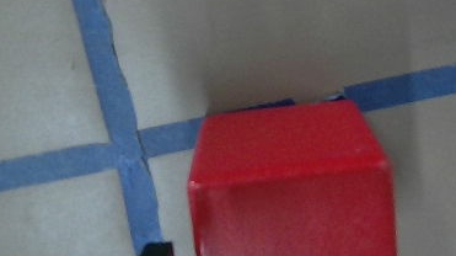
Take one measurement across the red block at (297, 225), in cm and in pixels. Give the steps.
Real span ≈ 4.8 cm
Edge pixels: (194, 236), (393, 215)
Span in the image = sqrt((393 - 194)^2 + (236 - 215)^2) = 200 px
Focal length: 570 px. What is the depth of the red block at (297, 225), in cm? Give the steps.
Depth = focal length * real span / span in the image = 570 * 4.8 / 200 = 13.7 cm
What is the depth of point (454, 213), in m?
0.19
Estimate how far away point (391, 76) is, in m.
0.18
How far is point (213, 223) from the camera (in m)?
0.14
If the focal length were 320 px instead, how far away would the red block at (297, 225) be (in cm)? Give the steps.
Depth = focal length * real span / span in the image = 320 * 4.8 / 200 = 7.7 cm
